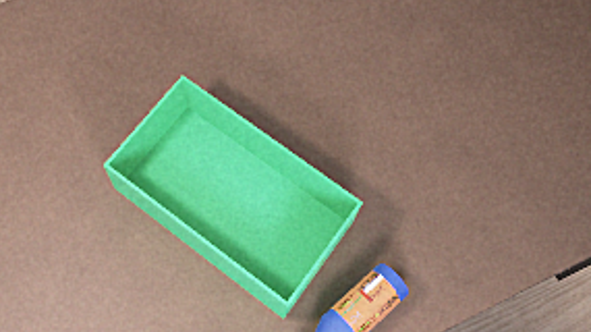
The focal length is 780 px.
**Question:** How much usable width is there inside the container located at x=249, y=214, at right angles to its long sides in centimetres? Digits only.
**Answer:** 15

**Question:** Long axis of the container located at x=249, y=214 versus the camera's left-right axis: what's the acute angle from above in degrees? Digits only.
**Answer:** 36

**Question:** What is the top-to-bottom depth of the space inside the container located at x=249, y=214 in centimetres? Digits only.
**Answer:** 9

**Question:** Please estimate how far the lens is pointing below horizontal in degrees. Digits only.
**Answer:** 71

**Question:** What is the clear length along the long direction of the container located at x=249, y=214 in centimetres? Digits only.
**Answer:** 27

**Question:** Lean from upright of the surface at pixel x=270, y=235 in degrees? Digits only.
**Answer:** 90

